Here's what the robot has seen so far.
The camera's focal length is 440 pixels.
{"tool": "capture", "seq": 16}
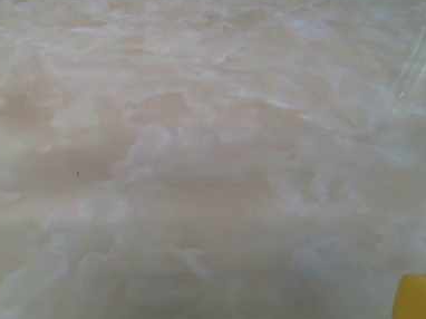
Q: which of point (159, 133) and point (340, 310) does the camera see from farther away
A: Point (159, 133).
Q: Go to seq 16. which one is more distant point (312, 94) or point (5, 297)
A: Point (312, 94).
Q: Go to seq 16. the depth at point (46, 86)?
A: 0.271 meters.
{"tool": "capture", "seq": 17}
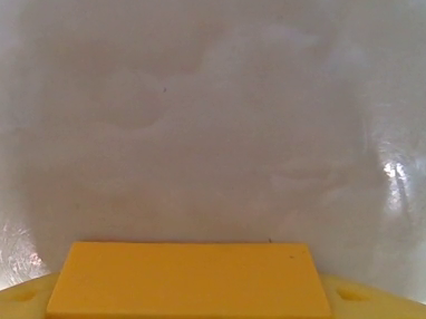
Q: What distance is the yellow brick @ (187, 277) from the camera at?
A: 0.081 meters.
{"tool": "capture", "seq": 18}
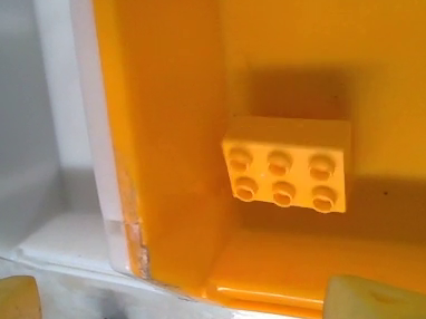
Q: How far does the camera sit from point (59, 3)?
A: 0.240 meters.
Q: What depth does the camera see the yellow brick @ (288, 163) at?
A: 0.170 meters.
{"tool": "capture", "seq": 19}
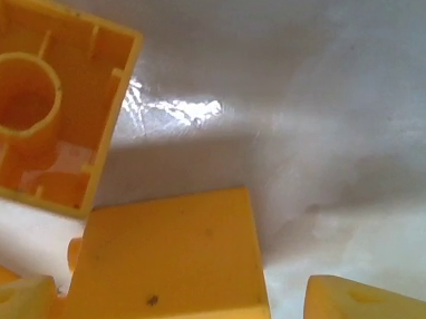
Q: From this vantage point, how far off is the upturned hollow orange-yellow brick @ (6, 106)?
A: 0.076 meters.
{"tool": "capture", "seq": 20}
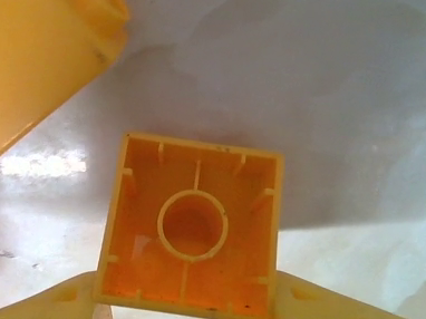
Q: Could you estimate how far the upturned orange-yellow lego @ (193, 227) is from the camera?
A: 0.093 meters.
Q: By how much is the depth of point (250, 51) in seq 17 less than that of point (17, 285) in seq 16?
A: 0.112 meters.
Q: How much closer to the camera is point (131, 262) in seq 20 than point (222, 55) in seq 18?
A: 0.115 meters.
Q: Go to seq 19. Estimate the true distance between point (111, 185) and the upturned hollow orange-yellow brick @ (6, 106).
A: 0.032 meters.
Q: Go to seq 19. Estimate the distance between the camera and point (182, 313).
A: 0.075 meters.
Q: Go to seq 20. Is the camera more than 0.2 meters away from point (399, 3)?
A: No.
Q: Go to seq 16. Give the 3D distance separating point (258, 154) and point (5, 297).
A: 0.143 meters.
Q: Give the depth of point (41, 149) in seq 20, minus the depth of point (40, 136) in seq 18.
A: -0.162 meters.
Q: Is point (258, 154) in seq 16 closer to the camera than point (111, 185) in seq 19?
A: No.
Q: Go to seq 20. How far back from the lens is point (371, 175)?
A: 0.100 meters.
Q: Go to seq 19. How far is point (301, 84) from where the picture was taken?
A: 0.087 meters.
